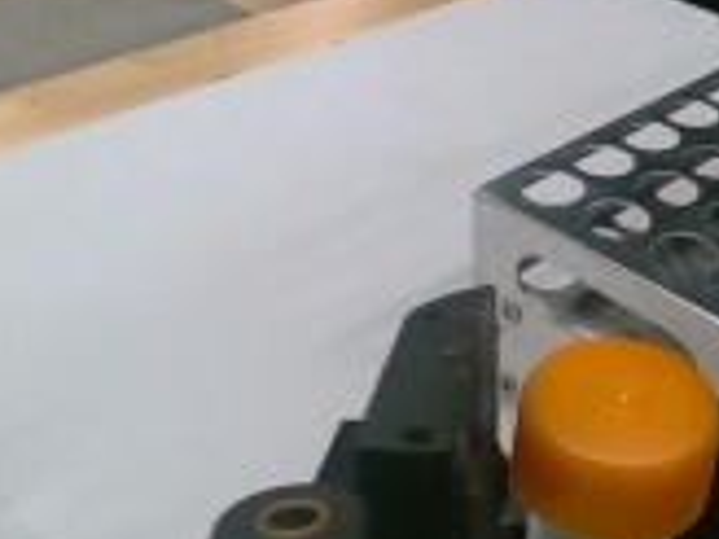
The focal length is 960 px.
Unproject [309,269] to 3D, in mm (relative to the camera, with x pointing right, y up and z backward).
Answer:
(-18, 0, -376)

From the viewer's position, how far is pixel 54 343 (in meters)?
0.350

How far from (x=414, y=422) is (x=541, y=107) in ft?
1.376

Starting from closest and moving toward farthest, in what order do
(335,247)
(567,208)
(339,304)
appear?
(567,208) → (339,304) → (335,247)

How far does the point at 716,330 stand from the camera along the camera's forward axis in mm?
223

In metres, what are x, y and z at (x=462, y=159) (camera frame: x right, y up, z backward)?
(0.048, 0.050, -0.439)

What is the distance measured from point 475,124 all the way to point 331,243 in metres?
0.118

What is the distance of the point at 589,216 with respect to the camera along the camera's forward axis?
0.865 feet

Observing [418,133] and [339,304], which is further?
[418,133]

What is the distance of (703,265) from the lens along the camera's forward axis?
0.241 metres

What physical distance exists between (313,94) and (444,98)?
0.066m

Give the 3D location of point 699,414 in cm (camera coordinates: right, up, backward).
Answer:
(3.4, -1.4, -9.1)

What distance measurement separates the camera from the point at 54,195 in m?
0.431

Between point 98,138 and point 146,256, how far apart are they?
0.339 ft

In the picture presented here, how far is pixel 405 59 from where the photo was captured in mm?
528

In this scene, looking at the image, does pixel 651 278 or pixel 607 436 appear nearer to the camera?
pixel 607 436

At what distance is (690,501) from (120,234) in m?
0.341

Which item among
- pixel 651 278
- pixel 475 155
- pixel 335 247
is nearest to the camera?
pixel 651 278

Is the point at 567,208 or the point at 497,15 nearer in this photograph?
the point at 567,208

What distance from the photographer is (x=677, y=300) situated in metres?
0.230

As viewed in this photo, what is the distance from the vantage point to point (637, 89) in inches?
19.23

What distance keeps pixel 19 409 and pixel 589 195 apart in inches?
7.55

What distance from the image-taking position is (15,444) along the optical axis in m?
0.311
